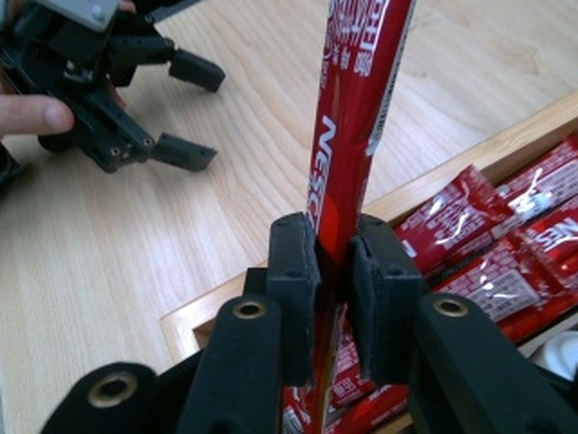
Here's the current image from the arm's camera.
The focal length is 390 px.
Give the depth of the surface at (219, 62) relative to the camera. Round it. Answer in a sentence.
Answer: The distance from the camera to the surface at (219, 62) is 34 centimeters.
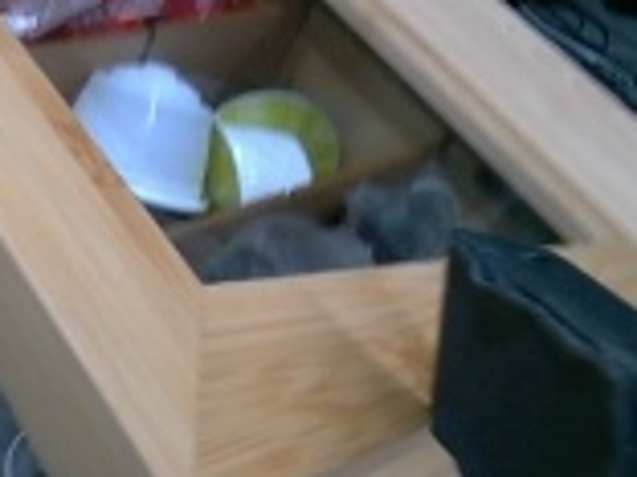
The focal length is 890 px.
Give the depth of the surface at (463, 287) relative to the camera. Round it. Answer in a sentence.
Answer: The distance from the camera to the surface at (463, 287) is 10 centimeters.
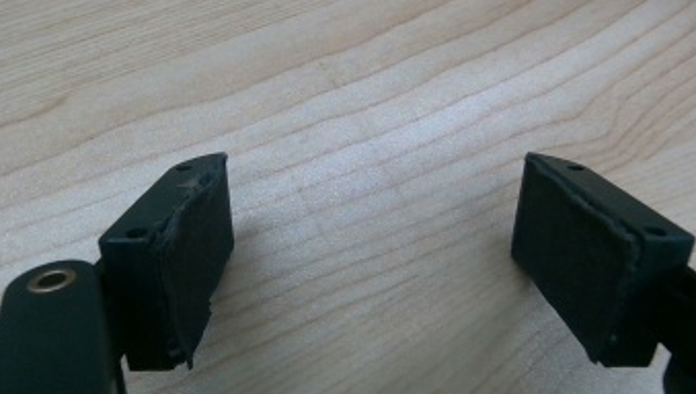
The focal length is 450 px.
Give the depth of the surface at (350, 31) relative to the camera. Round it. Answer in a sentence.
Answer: The distance from the camera to the surface at (350, 31) is 13 centimeters.
